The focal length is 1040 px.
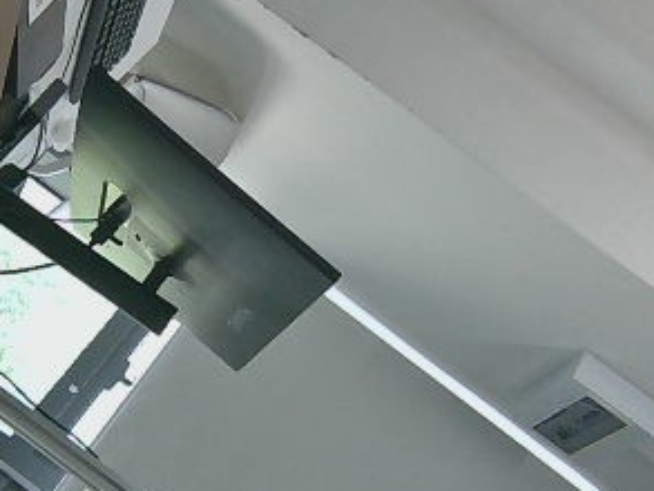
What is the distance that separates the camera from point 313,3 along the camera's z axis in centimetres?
243.0

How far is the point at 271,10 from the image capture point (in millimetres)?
2382

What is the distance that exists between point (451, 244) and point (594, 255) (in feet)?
1.12

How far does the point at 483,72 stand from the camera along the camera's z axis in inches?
98.68

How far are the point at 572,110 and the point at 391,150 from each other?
1.406 ft

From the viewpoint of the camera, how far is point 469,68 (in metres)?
2.50

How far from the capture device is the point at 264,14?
2393 millimetres

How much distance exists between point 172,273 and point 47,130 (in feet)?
1.26

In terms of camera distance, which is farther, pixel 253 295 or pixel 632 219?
pixel 632 219

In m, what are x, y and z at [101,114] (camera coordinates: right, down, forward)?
(-0.228, -0.133, 1.040)

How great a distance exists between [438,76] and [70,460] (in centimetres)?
144.6

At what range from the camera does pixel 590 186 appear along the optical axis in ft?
8.09

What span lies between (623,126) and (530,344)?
22.92 inches

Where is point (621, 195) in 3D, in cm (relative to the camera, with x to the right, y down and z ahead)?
(66.0, -11.2, 248.6)

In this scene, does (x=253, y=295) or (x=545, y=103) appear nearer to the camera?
(x=253, y=295)

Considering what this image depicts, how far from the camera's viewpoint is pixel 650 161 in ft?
8.38

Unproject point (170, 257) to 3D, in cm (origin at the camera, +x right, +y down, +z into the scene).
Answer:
(-18.2, 1.4, 120.6)

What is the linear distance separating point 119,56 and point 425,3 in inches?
45.84

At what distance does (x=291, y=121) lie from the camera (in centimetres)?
257.9

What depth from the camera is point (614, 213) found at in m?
2.46
